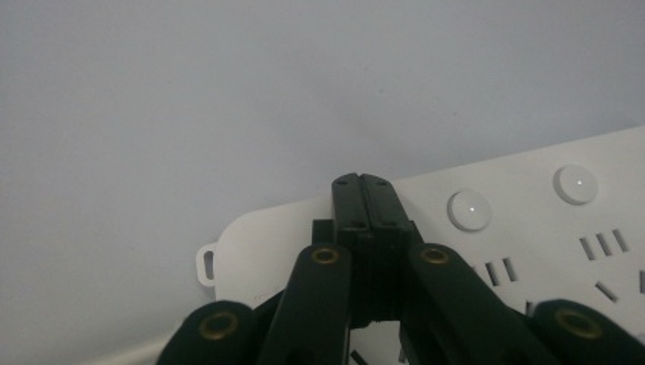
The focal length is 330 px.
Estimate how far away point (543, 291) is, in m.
0.107
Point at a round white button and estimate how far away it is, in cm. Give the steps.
Position in the image: (469, 209)
Edge pixels: (449, 210), (490, 210)
Apparent size = 490 - 449 = 41 px
True size ≈ 1.5 cm
Depth = focal length * true size / apparent size = 330 * 1.5 / 41 = 12.1 cm
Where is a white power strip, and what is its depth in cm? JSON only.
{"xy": [540, 222], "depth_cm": 11.4}
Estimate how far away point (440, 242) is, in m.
0.110
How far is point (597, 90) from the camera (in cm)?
17.1
